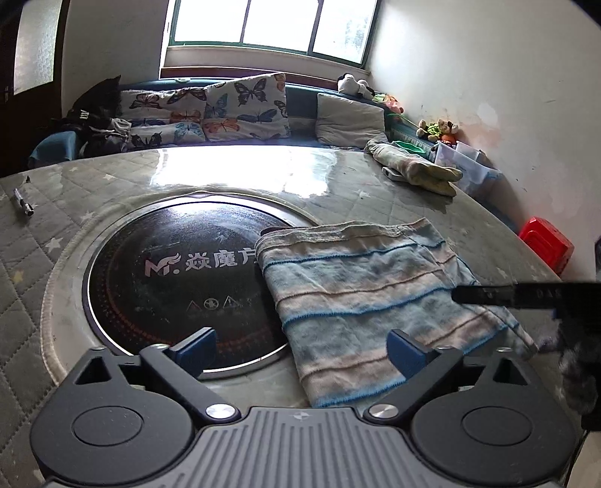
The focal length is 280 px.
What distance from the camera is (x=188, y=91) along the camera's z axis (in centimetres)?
142.7

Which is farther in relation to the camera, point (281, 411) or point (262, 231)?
point (262, 231)

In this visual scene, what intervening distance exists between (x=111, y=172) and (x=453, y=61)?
2.50 meters

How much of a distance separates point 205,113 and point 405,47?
80.50 inches

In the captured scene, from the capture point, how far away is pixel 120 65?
4.037 ft

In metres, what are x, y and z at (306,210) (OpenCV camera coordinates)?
(0.005, -0.070, 0.363)

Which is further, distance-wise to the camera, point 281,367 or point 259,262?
point 259,262

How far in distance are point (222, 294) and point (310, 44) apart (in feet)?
10.02

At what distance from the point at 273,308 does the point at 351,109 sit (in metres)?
2.11

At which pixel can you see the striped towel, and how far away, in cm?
(368, 300), 22.0 cm

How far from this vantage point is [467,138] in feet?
5.62

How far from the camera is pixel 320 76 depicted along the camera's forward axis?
2390 mm

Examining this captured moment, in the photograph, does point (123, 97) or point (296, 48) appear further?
point (296, 48)

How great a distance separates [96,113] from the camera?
1129mm

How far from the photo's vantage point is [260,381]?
0.577 ft

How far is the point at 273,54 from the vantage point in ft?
6.91

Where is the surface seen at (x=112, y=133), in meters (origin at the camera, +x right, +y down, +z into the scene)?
(-0.994, -0.675, 1.087)

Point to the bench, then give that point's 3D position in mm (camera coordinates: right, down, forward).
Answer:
(338,188), at (57, -121, 439)

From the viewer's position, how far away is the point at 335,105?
187.6 centimetres
